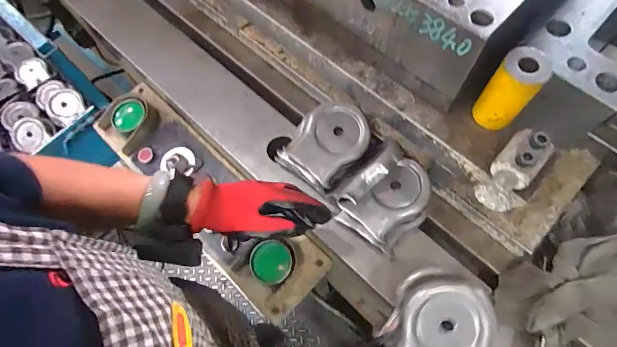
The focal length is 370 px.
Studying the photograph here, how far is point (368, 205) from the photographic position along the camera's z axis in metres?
0.520

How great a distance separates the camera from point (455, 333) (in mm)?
414

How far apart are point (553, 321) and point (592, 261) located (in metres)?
0.107

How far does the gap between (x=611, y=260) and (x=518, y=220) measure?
0.380ft

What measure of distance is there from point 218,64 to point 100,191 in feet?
1.292

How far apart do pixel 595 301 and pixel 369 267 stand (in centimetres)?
29.2

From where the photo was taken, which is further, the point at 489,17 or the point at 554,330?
the point at 554,330

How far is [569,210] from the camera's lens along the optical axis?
1.751 feet

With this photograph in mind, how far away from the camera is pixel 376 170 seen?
1.657 ft

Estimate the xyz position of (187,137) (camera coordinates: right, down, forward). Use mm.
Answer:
(-234, -70, 702)

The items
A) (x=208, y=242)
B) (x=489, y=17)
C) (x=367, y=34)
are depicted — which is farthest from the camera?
(x=208, y=242)

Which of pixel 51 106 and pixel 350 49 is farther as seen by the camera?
pixel 51 106

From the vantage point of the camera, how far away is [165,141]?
2.314 feet

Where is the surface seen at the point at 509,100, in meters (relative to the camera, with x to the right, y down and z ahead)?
(0.234, -0.086, 0.428)

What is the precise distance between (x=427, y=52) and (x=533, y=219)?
0.926 ft

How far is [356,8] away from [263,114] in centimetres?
25.5

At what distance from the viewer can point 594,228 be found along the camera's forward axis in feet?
1.669

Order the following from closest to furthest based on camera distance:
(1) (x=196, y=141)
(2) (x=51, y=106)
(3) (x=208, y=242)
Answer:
(3) (x=208, y=242), (1) (x=196, y=141), (2) (x=51, y=106)

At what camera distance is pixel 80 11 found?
791 millimetres

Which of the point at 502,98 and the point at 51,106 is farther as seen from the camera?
the point at 51,106

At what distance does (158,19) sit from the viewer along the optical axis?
0.759 m

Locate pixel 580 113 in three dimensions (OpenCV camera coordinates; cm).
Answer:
(32.3, -7.2, 43.7)

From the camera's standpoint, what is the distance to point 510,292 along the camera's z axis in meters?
0.509
